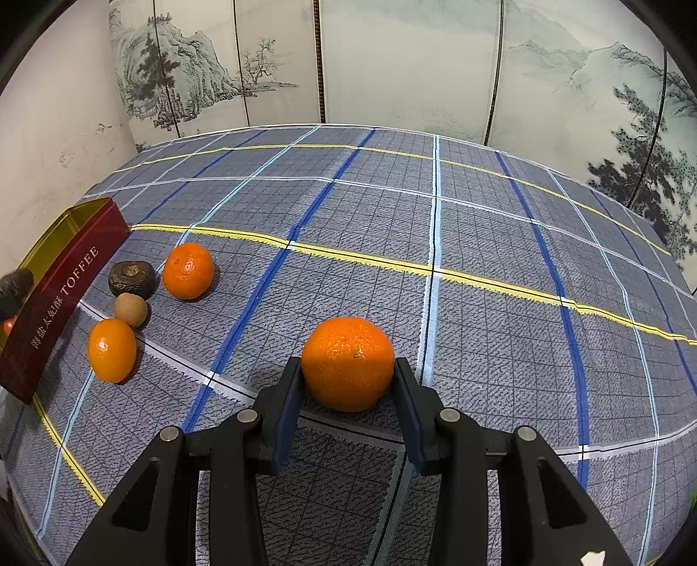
| distance from camera to the orange @ (347, 362) | 0.098 m |
| the orange @ (347, 362) est. width | 0.037 m |
